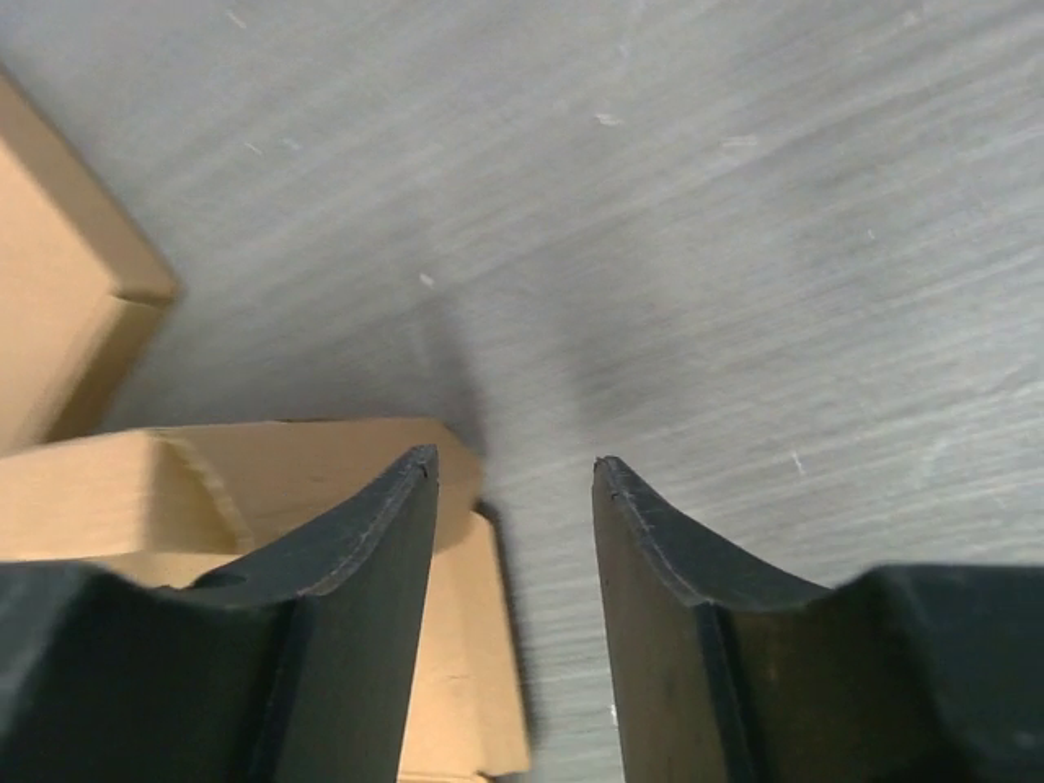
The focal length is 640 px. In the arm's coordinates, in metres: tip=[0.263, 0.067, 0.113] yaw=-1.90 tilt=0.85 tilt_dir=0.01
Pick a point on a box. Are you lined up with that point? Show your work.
Box: at (245, 473)
Where the gripper would land if lowered straight down: (613, 415)
Error right in the image: about -0.064 m
Error up in the image: about -0.004 m
Image right, in the arm's axes = (cos(yaw), sin(yaw)) = (cos(-1.90), sin(-1.90)) = (-0.323, -0.946)
Image up, in the arm's axes = (-sin(yaw), cos(yaw)) = (0.946, -0.323)
Move = error right * image right + error up * image up = -0.064 * (-0.323, -0.946) + (-0.004) * (0.946, -0.323) = (0.017, 0.062) m
Goal = tip + move = (0.263, 0.067) + (0.017, 0.062) = (0.280, 0.129) m
Distance to move = sqrt(0.017^2 + 0.062^2) = 0.064 m
Lined up (within 0.02 m)? 0.064 >= 0.02, so no
